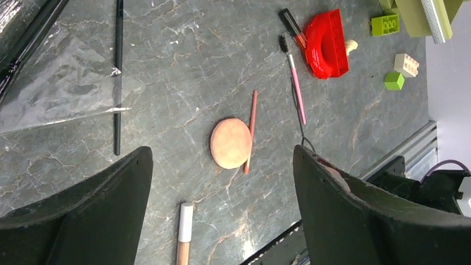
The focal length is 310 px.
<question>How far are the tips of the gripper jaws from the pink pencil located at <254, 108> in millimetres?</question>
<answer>239 mm</answer>
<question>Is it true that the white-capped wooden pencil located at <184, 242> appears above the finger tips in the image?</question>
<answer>no</answer>
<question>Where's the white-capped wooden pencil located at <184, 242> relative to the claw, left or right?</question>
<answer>left</answer>
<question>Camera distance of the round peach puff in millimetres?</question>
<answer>353 mm</answer>
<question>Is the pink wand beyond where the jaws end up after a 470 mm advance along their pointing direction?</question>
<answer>no</answer>
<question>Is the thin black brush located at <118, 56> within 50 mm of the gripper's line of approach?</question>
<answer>no</answer>
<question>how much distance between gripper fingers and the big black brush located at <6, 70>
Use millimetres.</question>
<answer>182 mm</answer>
